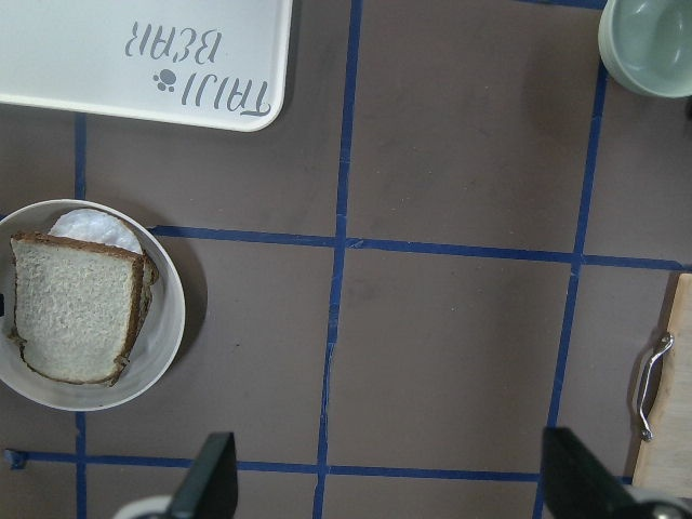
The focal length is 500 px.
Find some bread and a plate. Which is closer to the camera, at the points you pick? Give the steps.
Bread: at (82, 294), depth: about 45.3 cm
Plate: at (155, 348), depth: about 49.9 cm
Comparison: 45.3 < 49.9
Answer: bread
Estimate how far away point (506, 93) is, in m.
0.478
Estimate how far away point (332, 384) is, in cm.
51.3
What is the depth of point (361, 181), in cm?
48.4
